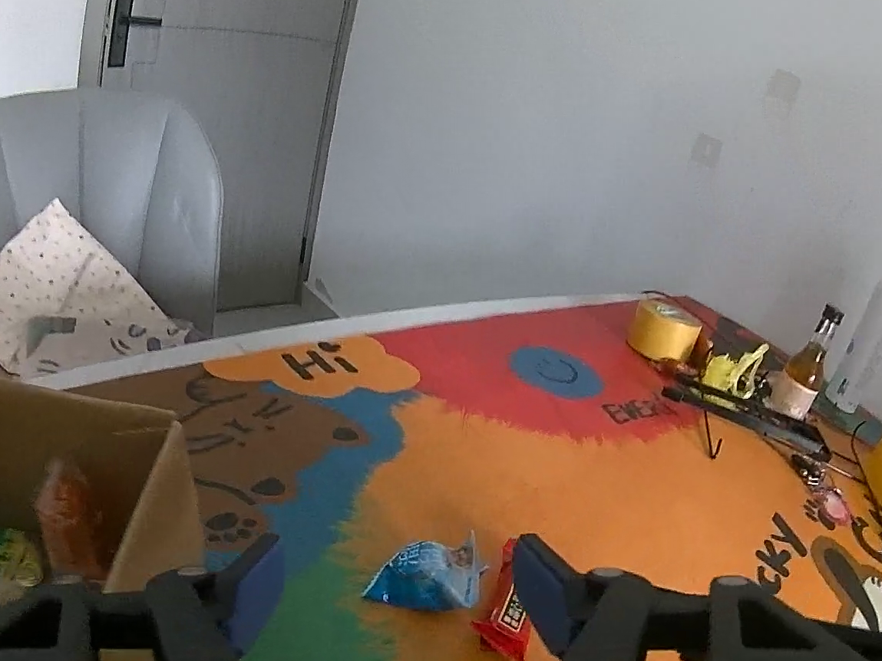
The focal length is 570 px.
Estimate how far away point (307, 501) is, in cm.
32.3
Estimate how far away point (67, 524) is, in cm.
18.7
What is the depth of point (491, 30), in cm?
117.7
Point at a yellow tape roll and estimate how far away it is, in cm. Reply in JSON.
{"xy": [665, 330], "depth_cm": 58.2}
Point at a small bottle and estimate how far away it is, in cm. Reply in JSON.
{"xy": [801, 379], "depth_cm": 52.6}
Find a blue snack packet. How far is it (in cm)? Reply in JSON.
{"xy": [430, 576], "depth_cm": 25.6}
